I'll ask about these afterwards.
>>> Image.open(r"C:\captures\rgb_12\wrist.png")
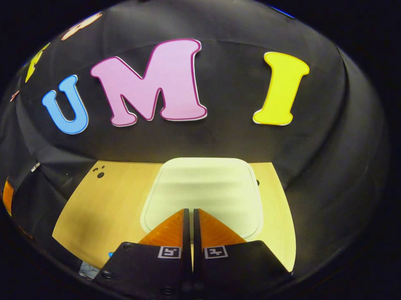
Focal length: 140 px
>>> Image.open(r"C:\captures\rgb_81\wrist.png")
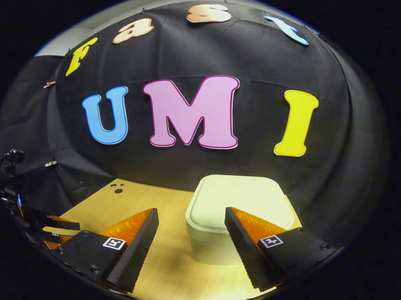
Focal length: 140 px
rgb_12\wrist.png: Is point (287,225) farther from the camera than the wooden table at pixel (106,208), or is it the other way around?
the wooden table at pixel (106,208)
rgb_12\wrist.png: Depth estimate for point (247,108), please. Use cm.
~38.4 centimetres
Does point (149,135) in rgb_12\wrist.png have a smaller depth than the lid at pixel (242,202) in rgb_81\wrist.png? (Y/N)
N
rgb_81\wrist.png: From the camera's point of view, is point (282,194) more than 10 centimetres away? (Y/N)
Y
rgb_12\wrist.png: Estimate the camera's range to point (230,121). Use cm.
~43.0 centimetres
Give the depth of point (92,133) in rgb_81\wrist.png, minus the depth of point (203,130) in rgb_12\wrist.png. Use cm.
7.0 centimetres
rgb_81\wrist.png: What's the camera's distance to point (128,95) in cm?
~45.2 centimetres
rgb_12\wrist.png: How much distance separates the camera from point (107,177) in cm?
~60.5 centimetres
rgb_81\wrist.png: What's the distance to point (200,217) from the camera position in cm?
~19.7 centimetres
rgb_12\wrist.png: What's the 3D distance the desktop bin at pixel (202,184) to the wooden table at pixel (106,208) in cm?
~52.9 centimetres
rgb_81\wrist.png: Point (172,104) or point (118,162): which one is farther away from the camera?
point (118,162)
